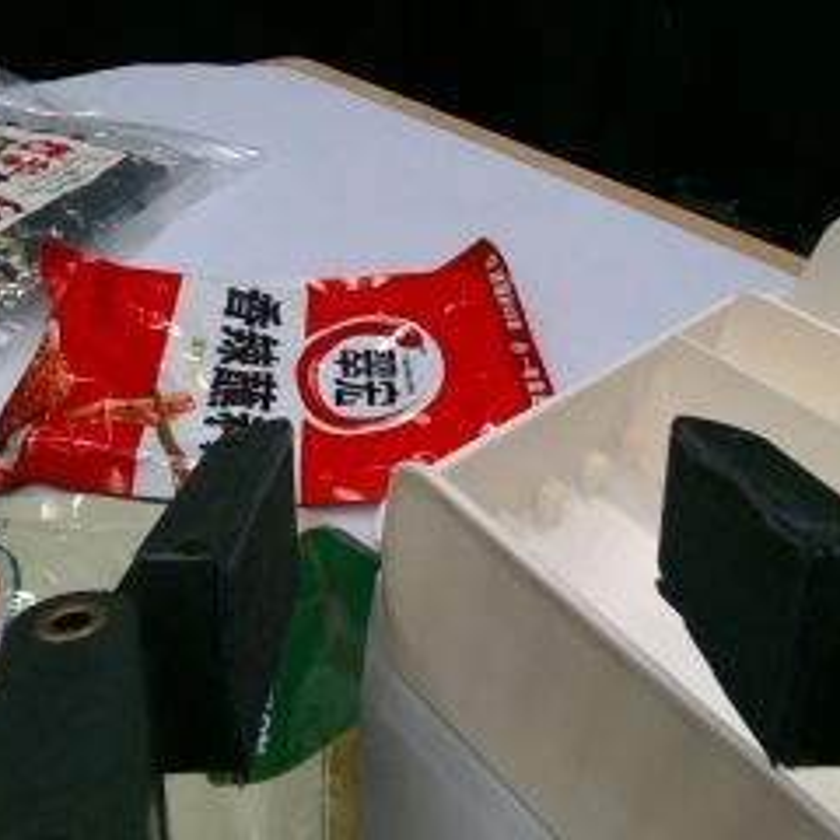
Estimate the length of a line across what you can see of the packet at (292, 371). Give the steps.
Actual size ≈ 20.0 cm
Endpoints: (25, 374), (543, 369)
Size in the image = √((543 - 25)² + (374 - 369)²) = 518 px
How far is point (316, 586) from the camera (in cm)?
21.0
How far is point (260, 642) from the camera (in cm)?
7.9
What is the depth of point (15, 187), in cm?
39.9
